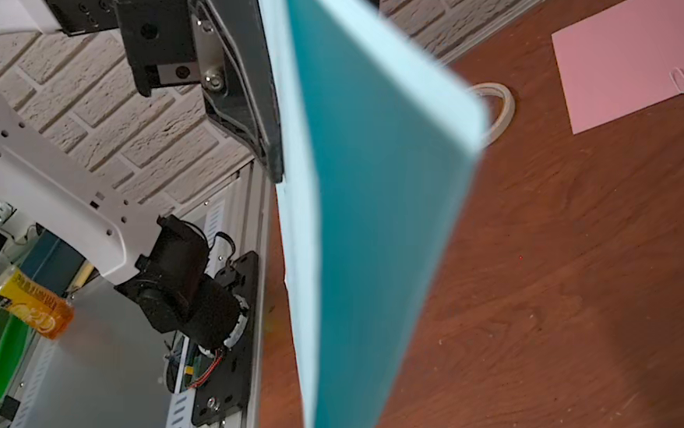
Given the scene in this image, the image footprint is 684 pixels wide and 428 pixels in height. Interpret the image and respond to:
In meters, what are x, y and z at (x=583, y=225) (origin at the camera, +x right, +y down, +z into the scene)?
(0.181, 0.007, 0.406)

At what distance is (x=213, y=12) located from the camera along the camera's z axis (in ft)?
0.56

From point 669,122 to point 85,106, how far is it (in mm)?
723

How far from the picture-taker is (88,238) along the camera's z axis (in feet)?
1.57

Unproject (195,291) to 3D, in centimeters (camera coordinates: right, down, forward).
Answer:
(-15.3, 7.4, 54.3)

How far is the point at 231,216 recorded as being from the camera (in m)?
0.75

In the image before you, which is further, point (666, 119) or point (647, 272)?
point (666, 119)

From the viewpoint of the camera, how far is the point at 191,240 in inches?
21.28

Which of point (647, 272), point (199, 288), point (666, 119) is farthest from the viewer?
point (199, 288)

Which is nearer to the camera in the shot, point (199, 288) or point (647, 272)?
point (647, 272)

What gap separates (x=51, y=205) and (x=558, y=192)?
43.6 centimetres

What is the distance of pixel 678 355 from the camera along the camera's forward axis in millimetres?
320

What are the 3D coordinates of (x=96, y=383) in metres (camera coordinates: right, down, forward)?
(-0.334, 0.212, 0.710)

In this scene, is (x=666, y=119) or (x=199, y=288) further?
(x=199, y=288)

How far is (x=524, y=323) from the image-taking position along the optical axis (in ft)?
1.28

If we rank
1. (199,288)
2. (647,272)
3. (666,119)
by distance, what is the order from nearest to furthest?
(647,272)
(666,119)
(199,288)

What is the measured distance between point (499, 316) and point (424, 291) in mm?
367

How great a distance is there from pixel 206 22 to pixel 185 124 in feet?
2.04

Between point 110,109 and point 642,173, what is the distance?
683 millimetres

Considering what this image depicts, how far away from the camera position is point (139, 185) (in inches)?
33.22

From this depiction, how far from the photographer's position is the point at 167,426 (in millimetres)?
565

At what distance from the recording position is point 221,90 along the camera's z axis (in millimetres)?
211

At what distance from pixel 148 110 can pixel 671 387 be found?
695mm
